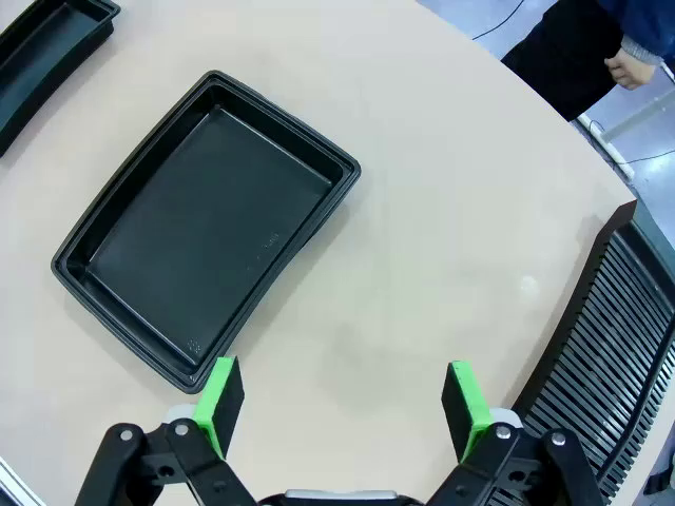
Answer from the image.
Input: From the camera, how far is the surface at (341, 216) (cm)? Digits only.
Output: 27.6
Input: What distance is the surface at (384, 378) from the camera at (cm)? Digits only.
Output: 26.2
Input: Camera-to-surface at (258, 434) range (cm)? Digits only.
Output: 24.3
